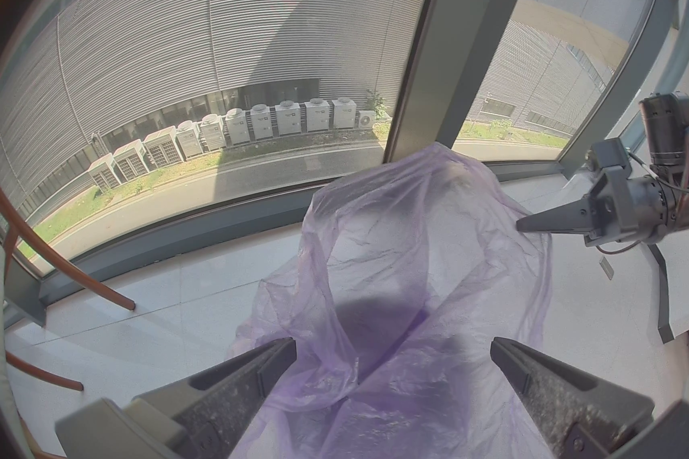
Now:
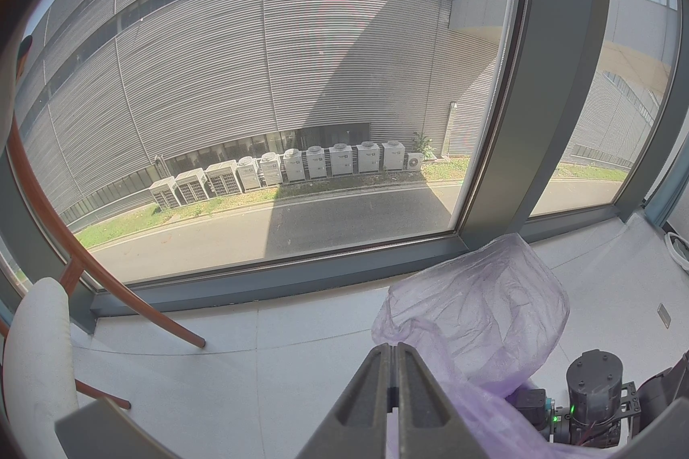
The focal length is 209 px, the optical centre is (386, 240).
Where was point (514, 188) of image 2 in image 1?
[432, 117]
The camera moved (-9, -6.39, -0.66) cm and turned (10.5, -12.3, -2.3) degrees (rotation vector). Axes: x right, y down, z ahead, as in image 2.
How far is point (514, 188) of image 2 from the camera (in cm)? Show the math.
Same point in image 1: (432, 117)
Lens distortion: too large to triangulate
Depth ≈ 40.8 cm
